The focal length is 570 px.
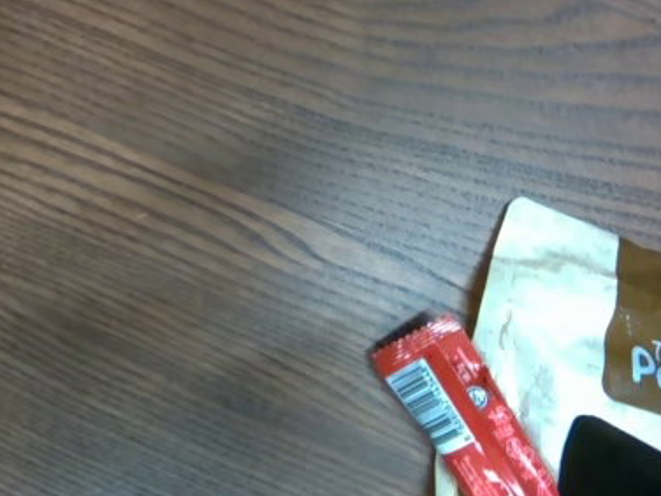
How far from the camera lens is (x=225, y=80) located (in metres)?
0.22

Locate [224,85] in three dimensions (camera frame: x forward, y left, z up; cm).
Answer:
(22.4, 4.3, 6.5)

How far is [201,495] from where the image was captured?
0.702 feet

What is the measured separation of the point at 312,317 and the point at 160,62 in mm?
118

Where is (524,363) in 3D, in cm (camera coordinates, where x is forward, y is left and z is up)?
(21.4, -6.8, -4.1)

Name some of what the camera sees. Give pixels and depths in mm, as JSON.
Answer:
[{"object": "red stick", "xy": [470, 438], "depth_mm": 209}]

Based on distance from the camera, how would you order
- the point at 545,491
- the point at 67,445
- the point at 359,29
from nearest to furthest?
the point at 545,491 < the point at 67,445 < the point at 359,29

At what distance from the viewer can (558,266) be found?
0.23m

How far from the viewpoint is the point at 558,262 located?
227 millimetres

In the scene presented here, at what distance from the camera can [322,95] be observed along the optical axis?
0.748 feet

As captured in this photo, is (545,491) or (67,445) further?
(67,445)

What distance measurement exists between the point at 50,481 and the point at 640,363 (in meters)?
0.22

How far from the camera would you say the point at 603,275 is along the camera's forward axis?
0.23 meters

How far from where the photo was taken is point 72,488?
209 mm

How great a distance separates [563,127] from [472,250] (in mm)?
61

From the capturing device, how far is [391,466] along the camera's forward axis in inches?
8.77

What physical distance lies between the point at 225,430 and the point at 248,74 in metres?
0.14

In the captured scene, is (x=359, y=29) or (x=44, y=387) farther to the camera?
(x=359, y=29)
